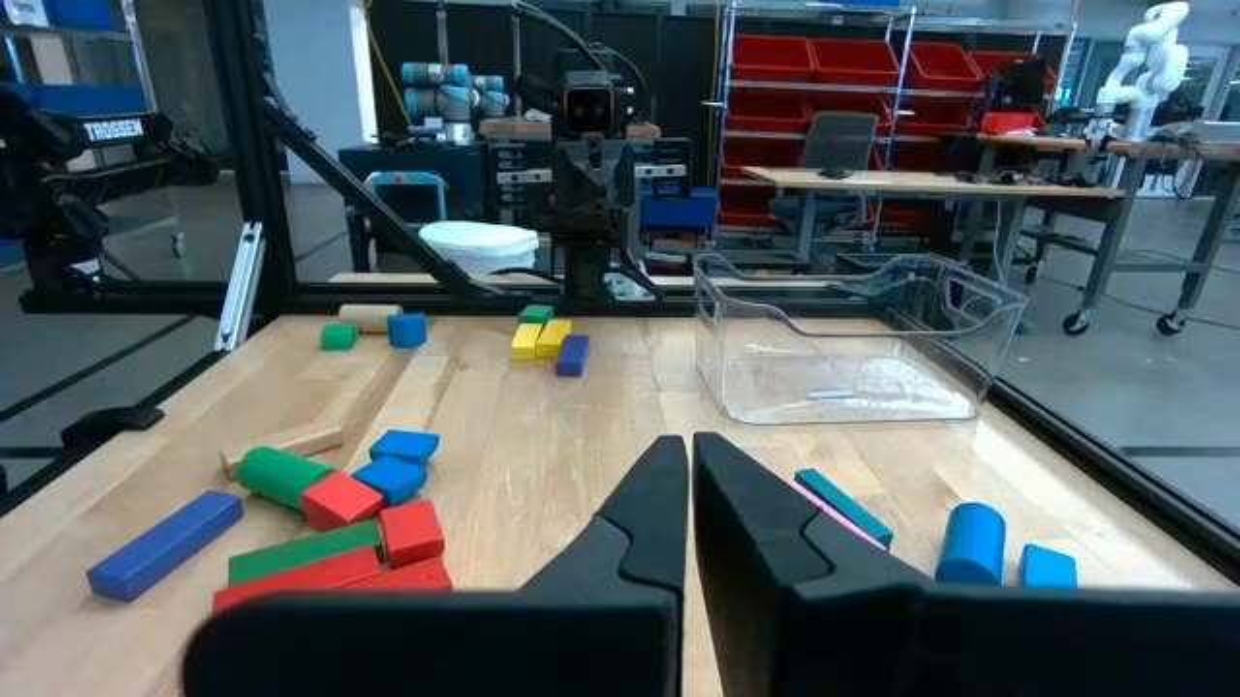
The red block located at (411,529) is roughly 2.9 centimeters across.
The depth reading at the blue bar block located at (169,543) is 34.0 centimeters.
